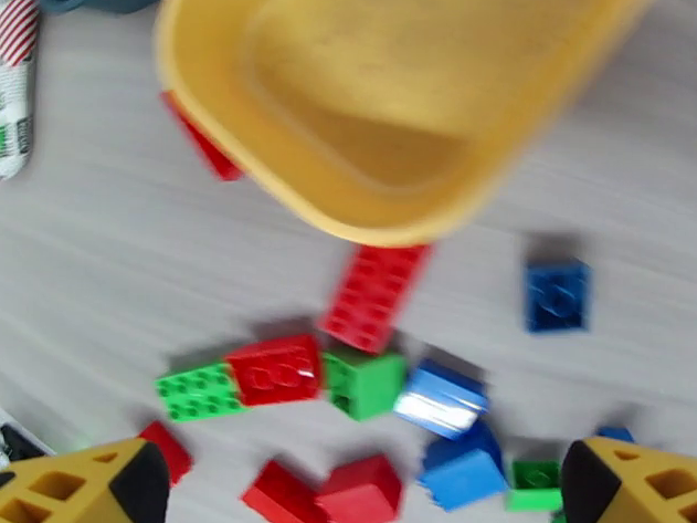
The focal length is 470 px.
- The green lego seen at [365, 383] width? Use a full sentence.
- To grasp the green lego seen at [365, 383], the gripper must open about 4.1 centimeters.
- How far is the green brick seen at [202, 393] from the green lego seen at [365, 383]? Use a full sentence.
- Going straight from the green brick seen at [202, 393] to the green lego seen at [365, 383] covers 10.4 centimeters.
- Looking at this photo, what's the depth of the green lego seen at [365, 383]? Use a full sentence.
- The distance between the lens and the green lego seen at [365, 383] is 22.3 centimeters.
